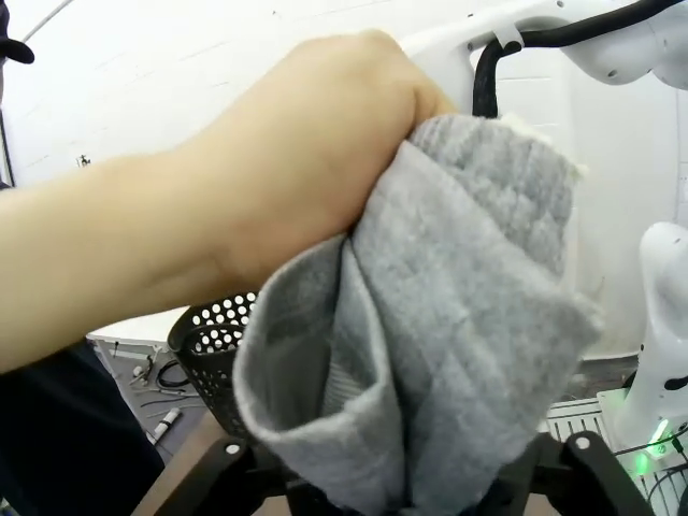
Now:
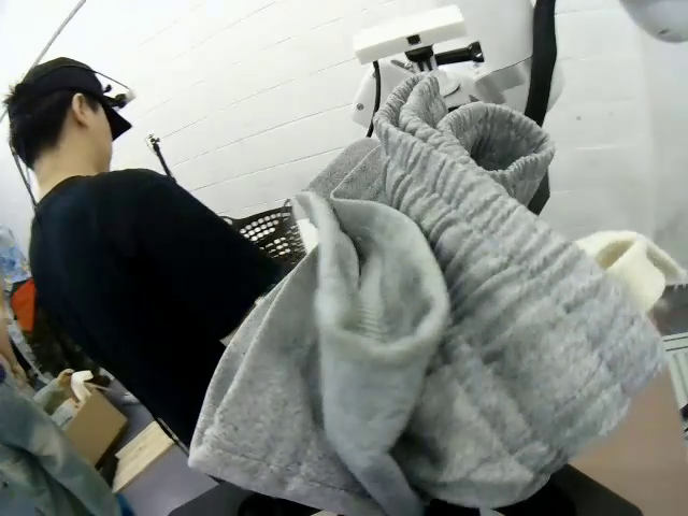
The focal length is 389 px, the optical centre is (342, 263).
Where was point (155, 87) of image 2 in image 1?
[99, 112]
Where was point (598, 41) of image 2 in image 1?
[527, 111]
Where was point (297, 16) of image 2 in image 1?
[238, 62]
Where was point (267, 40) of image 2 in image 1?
[207, 82]
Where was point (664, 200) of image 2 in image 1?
[585, 274]
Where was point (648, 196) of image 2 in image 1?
[567, 269]
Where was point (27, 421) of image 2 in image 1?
out of view
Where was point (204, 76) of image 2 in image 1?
[144, 109]
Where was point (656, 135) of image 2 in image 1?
[579, 208]
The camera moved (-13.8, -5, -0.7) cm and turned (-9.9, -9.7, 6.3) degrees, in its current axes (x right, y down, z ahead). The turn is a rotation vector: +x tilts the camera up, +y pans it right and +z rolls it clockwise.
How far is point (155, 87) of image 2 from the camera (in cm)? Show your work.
Same point in image 1: (99, 112)
Lens distortion: too large to triangulate
Estimated depth ≈ 198.9 cm
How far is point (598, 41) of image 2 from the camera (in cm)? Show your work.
Same point in image 1: (527, 111)
Lens distortion: too large to triangulate
Estimated depth ≈ 119.1 cm
